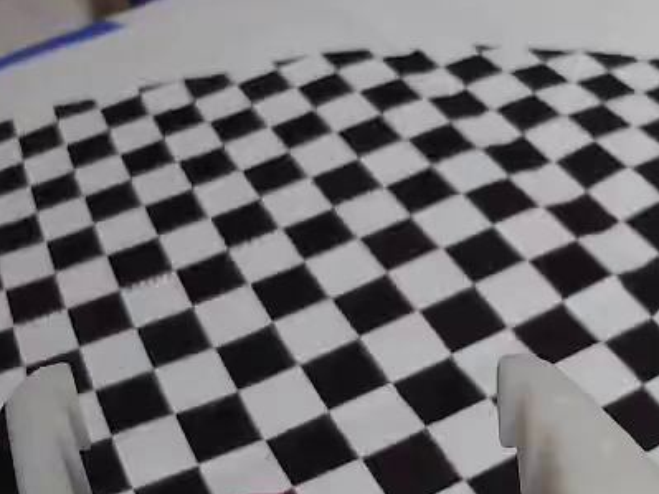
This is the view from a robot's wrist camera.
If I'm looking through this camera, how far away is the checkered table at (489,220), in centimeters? About 30.7 centimeters
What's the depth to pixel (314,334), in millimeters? About 278 millimeters
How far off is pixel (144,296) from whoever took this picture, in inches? About 11.8 inches
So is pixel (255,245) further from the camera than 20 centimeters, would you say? Yes
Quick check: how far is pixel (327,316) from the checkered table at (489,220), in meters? About 0.067 meters
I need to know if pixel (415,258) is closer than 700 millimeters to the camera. Yes
